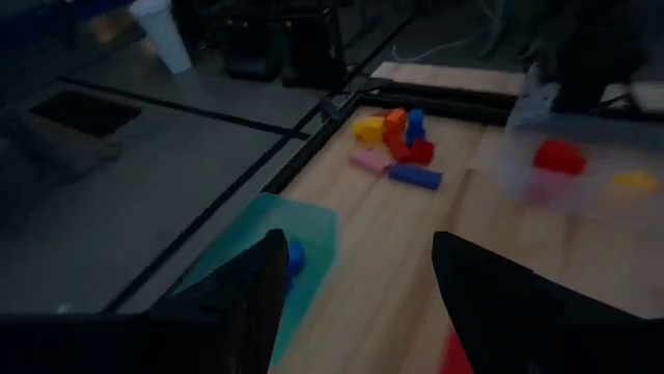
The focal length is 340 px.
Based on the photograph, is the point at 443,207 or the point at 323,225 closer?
the point at 323,225

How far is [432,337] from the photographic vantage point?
0.345 meters

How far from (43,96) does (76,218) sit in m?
2.490

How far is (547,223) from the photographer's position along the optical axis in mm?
414

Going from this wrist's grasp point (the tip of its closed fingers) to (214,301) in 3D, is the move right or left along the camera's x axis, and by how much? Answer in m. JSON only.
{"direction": "left", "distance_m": 0.032}

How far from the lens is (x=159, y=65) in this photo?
3596mm

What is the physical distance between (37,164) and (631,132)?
3377mm

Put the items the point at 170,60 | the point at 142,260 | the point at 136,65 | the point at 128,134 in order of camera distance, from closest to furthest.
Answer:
the point at 142,260, the point at 128,134, the point at 170,60, the point at 136,65

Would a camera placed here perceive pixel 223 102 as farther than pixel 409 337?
Yes

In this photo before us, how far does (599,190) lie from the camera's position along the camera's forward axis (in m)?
0.383

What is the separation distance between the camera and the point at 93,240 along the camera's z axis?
183.5 cm

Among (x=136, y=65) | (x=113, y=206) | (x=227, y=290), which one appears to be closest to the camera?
(x=227, y=290)

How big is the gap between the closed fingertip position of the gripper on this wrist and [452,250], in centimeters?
2.8

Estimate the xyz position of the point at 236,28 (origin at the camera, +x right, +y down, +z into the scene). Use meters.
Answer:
(-0.798, -1.310, 2.710)

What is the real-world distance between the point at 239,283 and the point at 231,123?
2.561 m

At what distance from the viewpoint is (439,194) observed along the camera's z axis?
0.481 meters

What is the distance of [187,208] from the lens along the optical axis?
1.881 metres

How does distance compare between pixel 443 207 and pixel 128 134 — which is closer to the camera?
pixel 443 207

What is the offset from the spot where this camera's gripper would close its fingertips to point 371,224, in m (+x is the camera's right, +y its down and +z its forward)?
(0.042, 0.029, 0.355)

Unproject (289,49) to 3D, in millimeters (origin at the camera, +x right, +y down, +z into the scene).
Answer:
(-325, -1031, 2455)

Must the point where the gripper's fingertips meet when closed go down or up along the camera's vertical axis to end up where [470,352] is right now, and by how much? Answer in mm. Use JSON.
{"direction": "down", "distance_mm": 22}

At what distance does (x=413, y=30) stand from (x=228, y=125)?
1890 millimetres

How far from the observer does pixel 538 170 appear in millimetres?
406

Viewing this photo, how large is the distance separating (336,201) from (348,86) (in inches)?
85.88

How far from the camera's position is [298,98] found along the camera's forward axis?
255.7 cm

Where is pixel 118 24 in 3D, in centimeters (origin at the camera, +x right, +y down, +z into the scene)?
(-247.6, -190.1, 381.7)

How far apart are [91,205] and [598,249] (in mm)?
2478
